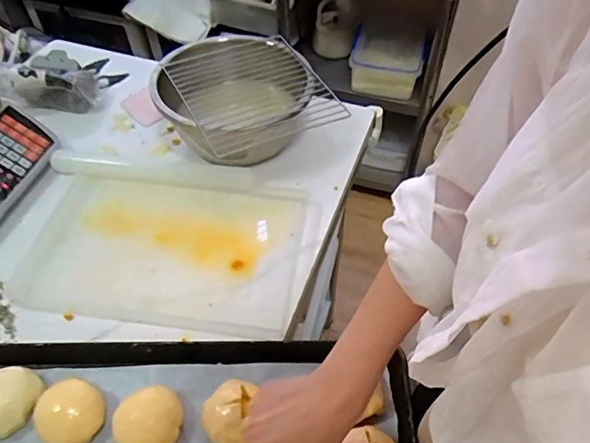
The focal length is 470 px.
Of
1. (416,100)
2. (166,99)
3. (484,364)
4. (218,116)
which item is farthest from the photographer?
(416,100)

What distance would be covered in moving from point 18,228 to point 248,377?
42.8 cm

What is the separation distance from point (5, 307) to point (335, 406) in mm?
491

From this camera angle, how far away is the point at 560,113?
0.704ft

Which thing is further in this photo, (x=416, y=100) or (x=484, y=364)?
(x=416, y=100)

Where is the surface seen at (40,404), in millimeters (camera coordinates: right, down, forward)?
(-272, 197, 510)

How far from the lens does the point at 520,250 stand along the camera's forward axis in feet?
0.683

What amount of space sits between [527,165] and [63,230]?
0.643m

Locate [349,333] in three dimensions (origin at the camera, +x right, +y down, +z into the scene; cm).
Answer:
(4.5, 9.3, 38.5)

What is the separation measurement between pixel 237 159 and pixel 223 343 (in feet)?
1.064

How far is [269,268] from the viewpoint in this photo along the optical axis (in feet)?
2.158

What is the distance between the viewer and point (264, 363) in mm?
555

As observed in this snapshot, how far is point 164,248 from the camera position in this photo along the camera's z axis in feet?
2.235

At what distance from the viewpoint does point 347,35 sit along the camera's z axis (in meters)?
1.671

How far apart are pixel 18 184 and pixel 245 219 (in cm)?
34.0

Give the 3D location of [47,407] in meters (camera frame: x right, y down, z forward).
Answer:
(-0.264, 0.199, 0.509)

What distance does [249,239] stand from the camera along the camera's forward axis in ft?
2.261

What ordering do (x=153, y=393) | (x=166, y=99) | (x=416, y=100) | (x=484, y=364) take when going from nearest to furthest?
(x=484, y=364) < (x=153, y=393) < (x=166, y=99) < (x=416, y=100)

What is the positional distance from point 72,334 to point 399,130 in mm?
1268

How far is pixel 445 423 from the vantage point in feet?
0.988

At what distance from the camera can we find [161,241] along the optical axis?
2.261 feet

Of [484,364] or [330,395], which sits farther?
[330,395]

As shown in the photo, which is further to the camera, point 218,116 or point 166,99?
point 166,99
